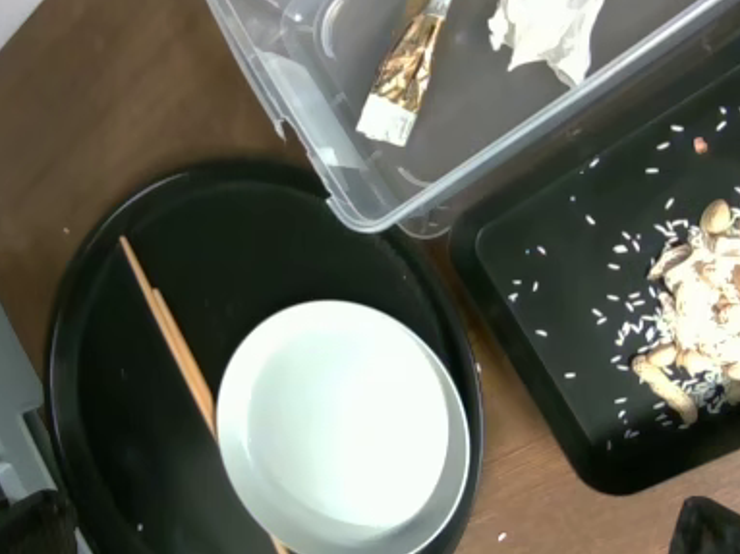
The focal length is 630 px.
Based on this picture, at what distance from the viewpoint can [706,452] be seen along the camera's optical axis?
349 mm

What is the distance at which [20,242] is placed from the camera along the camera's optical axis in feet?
1.783

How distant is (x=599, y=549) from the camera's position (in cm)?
38.9

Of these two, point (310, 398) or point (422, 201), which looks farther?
point (310, 398)

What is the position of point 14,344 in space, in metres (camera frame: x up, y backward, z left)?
(-0.059, -0.543, 0.311)

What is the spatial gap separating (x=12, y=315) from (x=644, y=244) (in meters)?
0.514

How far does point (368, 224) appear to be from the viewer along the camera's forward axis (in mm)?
322

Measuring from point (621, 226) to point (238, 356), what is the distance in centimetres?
27.0

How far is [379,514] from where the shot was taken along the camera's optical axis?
434 millimetres

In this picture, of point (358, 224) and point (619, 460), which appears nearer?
point (358, 224)

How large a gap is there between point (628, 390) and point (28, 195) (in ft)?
1.634

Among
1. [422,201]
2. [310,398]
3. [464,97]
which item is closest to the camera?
[422,201]

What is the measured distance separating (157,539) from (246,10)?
0.409 m

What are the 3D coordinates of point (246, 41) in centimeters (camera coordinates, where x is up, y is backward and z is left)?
(12.9, -34.6, 6.7)

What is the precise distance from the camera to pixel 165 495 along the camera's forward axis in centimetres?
50.1

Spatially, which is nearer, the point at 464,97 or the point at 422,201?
the point at 422,201

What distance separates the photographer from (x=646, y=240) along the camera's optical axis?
36.9 cm

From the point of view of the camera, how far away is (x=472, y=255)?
40.3 centimetres

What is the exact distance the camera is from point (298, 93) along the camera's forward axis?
0.369 meters

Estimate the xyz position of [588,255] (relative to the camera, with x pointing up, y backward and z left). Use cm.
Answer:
(1.3, -38.1, -13.3)

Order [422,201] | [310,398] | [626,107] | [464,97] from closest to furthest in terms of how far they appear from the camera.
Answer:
[422,201]
[626,107]
[464,97]
[310,398]

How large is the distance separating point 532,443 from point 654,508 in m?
0.081

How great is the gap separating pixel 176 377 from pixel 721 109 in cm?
41.2
